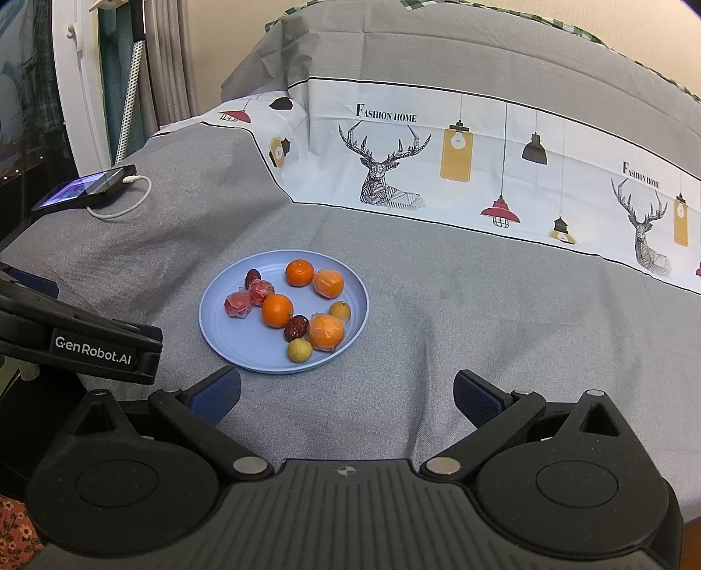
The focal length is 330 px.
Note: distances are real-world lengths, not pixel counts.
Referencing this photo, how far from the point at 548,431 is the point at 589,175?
0.711 metres

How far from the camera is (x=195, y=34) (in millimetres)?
750

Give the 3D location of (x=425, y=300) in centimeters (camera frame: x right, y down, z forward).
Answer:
(9.9, 1.0, 41.7)

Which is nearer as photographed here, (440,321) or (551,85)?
(440,321)

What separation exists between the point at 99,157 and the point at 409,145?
995 mm

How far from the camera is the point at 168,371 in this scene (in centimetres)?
30.6

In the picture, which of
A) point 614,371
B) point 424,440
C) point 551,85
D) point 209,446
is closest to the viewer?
point 209,446

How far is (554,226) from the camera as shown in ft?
1.838

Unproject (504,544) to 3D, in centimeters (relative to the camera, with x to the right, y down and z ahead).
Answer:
(2.3, 3.8, 3.4)

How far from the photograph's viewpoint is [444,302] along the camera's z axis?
0.414 meters

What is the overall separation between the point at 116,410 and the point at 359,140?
677 millimetres

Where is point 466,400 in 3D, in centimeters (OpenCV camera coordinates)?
(4.6, 4.2, 11.7)

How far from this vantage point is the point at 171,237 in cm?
35.0

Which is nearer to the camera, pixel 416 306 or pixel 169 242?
pixel 169 242

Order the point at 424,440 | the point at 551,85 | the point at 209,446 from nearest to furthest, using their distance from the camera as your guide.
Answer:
the point at 209,446 → the point at 424,440 → the point at 551,85

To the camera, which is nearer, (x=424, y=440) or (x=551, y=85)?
(x=424, y=440)

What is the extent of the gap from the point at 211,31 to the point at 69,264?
0.989 m

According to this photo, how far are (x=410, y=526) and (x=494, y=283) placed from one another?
455mm

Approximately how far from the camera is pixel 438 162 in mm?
612

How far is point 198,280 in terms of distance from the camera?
0.411m

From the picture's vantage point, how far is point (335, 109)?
623 mm

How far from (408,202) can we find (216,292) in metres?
0.392

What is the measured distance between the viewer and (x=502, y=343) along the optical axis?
359mm
